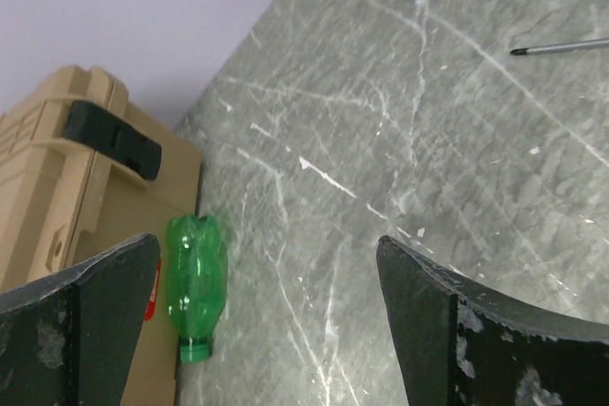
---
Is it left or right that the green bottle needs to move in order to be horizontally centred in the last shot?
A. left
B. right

B

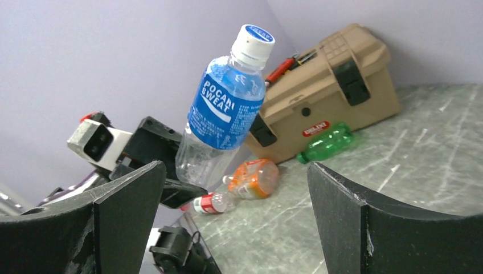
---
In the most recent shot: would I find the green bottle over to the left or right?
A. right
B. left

A

